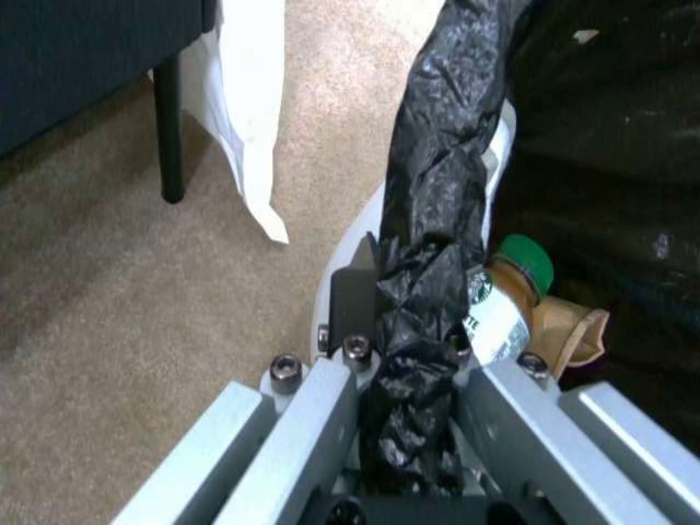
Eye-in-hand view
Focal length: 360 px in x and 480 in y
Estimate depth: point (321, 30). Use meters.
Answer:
0.711 meters
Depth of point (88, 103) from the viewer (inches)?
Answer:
9.9 inches
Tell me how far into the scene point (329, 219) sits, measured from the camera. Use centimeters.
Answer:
54.0 centimeters
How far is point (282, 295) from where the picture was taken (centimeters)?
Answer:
47.1 centimeters
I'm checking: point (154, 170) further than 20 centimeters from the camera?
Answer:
yes
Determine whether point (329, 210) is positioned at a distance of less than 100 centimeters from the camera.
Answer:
yes
